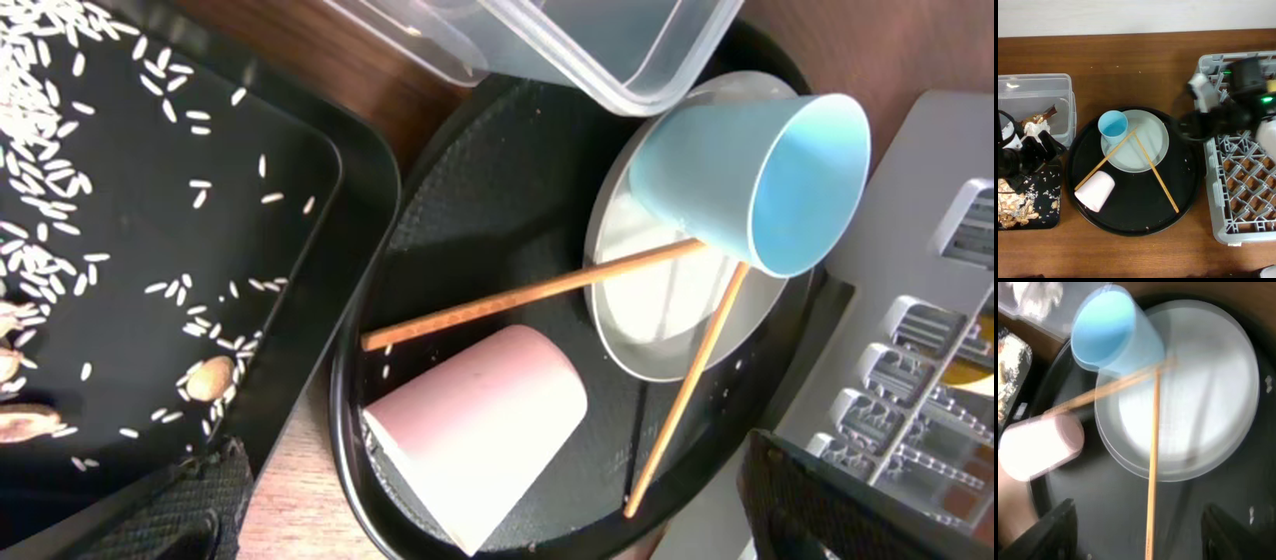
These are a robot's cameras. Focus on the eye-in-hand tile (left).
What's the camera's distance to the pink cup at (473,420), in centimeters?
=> 20.5 centimeters
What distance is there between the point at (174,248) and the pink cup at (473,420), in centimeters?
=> 12.8 centimeters
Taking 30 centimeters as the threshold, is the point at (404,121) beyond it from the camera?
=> no
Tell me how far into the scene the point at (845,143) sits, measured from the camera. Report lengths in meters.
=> 0.217 meters
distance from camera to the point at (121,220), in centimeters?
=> 16.7 centimeters
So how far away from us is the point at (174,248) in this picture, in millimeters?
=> 178 millimeters
